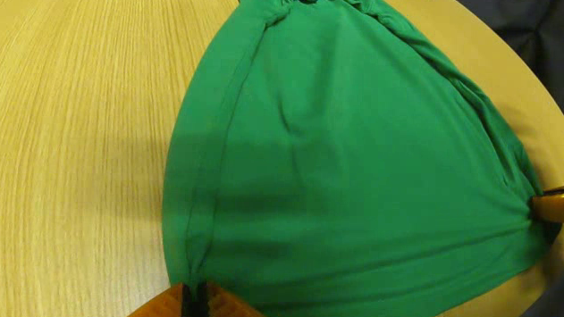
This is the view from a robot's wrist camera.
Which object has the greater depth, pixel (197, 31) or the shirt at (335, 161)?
Pixel (197, 31), by depth.

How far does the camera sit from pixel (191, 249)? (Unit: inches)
5.3 in.

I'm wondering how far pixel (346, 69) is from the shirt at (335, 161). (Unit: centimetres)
It's about 10.7 cm.

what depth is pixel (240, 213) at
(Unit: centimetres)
15.3 cm.

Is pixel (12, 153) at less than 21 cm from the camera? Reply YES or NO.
YES

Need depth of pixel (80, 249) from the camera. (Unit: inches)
Around 4.5 in.

